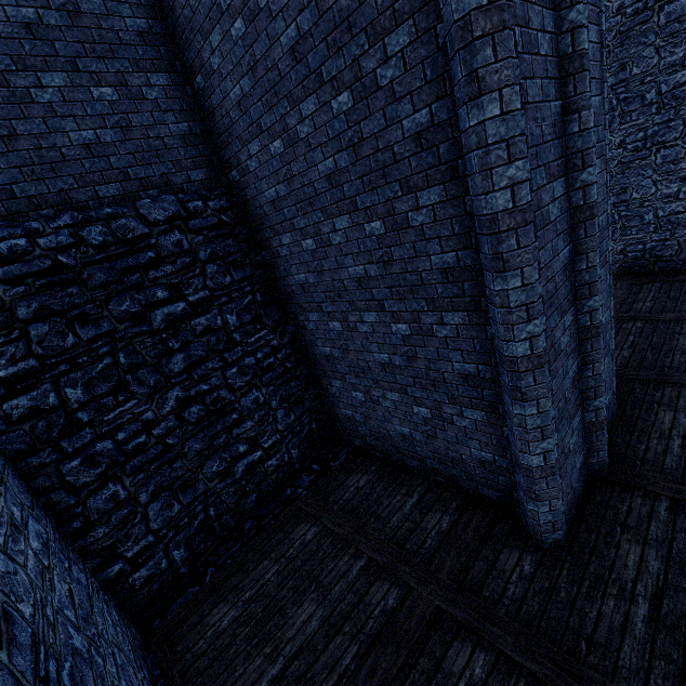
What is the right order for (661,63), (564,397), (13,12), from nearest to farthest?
(564,397)
(13,12)
(661,63)

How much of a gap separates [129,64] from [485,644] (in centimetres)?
937

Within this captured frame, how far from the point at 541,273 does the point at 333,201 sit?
293cm

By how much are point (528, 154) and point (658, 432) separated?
18.0ft

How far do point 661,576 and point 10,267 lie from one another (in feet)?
28.5

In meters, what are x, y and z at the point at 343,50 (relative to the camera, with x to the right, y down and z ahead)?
(0.01, -3.28, 3.89)

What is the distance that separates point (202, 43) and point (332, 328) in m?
4.93

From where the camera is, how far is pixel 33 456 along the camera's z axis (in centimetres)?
453

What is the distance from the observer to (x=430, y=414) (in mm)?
5598

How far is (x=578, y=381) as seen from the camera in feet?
15.2

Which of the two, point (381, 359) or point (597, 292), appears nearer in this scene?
point (597, 292)

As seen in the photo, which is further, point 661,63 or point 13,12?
point 661,63

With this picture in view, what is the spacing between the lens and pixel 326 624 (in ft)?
14.9

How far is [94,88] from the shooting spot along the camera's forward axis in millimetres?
5219

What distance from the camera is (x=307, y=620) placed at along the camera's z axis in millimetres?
4660

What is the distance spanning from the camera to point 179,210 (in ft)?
19.2

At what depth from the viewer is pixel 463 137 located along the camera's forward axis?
3.21 metres

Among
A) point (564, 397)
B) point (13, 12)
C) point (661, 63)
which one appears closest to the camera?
point (564, 397)

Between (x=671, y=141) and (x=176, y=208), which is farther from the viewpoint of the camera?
(x=671, y=141)

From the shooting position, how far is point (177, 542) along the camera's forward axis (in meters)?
5.67

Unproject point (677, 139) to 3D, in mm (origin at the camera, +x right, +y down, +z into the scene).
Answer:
(9649, -5877, 9996)

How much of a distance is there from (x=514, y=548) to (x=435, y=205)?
4.64m

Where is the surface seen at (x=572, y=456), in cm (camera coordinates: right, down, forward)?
(310, 153, 467)
